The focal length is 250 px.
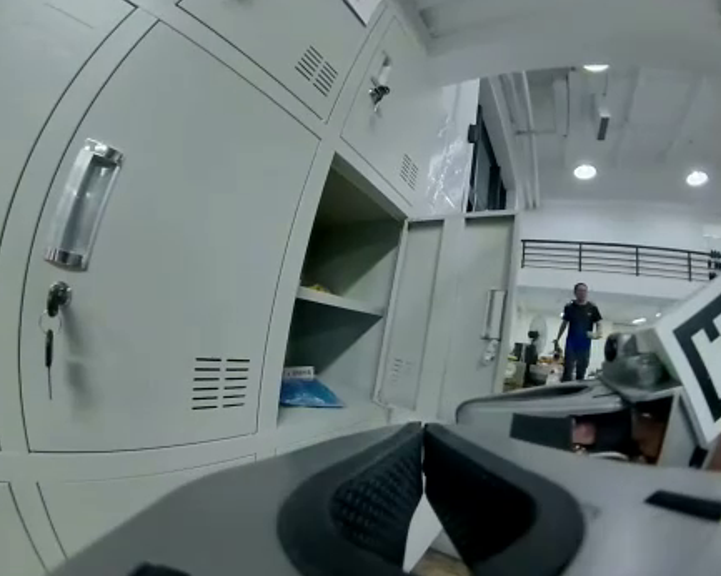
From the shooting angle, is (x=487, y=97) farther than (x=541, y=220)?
No

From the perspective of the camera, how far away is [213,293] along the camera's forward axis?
0.891 feet

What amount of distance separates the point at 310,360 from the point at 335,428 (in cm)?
34.9

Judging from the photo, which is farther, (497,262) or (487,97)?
(487,97)

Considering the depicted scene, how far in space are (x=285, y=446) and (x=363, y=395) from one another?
0.859 ft

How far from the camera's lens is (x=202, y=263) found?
260mm

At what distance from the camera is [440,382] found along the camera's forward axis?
1.418 ft

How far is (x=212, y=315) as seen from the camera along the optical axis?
0.888 feet

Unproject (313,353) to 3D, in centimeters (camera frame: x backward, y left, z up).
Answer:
(-74.5, 14.2, -19.3)

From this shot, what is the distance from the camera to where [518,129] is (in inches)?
150.13

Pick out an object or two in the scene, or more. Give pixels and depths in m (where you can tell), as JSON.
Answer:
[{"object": "blue packet", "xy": [307, 393], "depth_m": 0.466}, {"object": "hall", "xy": [575, 330]}]

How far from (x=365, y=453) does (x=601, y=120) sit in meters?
5.838

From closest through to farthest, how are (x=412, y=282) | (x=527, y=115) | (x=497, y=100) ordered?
(x=412, y=282) → (x=497, y=100) → (x=527, y=115)

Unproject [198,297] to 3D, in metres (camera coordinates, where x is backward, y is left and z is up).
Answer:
(-0.259, 0.173, -0.008)

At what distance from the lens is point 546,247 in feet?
16.821

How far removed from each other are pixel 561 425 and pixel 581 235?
22.955 feet

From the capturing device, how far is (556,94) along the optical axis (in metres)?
2.927

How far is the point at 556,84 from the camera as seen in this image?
109.36 inches
